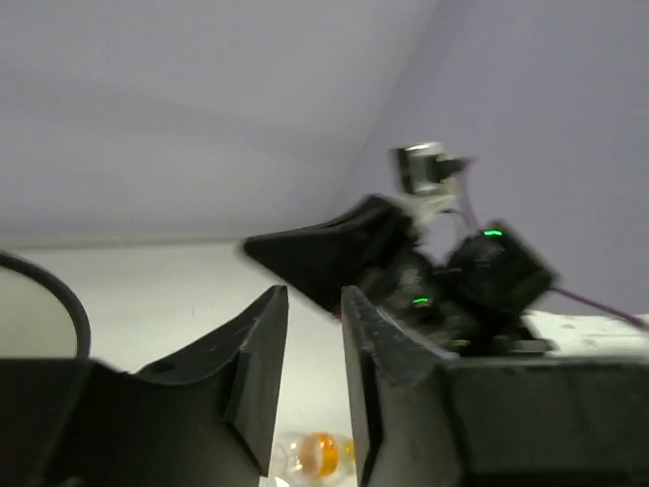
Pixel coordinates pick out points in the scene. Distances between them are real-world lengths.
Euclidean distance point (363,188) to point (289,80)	38 cm
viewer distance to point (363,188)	108 cm
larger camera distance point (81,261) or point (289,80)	point (289,80)
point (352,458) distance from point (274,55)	70 cm
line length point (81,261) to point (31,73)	29 cm
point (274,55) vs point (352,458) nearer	point (352,458)
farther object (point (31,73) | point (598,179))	point (598,179)
